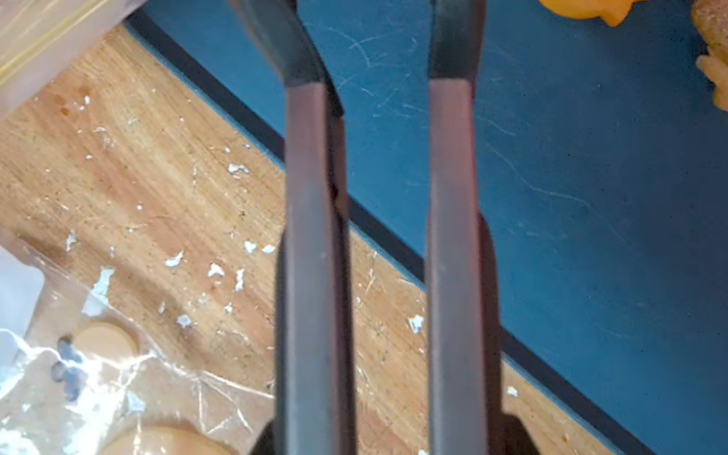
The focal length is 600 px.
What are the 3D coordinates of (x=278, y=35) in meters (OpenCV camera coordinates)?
(-0.013, -0.027, 0.089)

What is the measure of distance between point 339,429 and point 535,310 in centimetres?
21.2

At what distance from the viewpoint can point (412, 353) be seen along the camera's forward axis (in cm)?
27.8

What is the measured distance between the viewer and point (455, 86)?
0.277 ft

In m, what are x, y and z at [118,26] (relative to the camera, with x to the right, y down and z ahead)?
(-0.112, -0.087, 0.272)

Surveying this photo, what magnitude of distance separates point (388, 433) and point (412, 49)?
15.8 centimetres

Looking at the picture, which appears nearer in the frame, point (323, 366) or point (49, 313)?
point (323, 366)

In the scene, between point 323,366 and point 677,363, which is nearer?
point 323,366

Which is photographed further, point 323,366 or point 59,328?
point 59,328

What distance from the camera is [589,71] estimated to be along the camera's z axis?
0.28 metres

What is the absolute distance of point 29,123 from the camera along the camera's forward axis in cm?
27.0

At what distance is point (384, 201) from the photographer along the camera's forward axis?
0.895ft

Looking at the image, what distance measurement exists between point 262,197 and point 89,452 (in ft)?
0.38

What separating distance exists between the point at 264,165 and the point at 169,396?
9.7 centimetres

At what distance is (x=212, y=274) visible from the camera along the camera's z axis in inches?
10.79

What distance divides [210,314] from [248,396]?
3.5 centimetres

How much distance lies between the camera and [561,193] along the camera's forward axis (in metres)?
0.28

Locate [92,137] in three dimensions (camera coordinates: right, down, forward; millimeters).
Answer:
(-120, -39, 271)

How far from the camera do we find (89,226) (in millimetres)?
271

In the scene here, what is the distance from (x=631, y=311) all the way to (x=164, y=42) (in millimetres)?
241

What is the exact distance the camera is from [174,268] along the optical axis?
273mm
